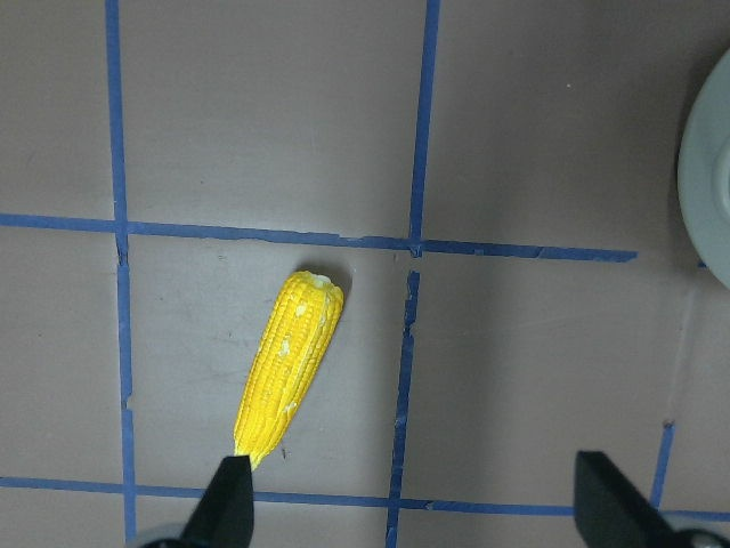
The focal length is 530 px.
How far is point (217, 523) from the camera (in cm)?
11.5
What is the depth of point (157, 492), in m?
0.480
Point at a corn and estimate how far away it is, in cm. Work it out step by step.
Pixel: (308, 307)
Edges: (255, 359), (310, 381)
Apparent size = √((310 - 255)² + (381 - 359)²) = 59 px
Actual size ≈ 4.6 cm
Distance = focal length × actual size / apparent size = 530 × 4.6 / 59 = 41.3 cm
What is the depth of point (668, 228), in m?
0.432
